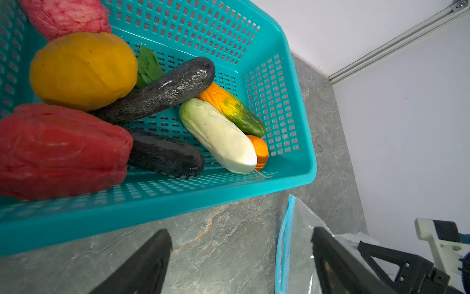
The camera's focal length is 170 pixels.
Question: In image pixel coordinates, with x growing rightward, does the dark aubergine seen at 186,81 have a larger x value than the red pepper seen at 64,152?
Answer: Yes.

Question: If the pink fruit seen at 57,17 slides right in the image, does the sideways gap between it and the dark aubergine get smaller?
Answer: Yes.

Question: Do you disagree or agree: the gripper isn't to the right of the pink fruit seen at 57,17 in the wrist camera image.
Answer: Disagree.

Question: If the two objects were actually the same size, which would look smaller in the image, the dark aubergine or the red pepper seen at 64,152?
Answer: The dark aubergine.

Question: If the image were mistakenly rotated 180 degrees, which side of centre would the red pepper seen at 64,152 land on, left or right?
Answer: Right.

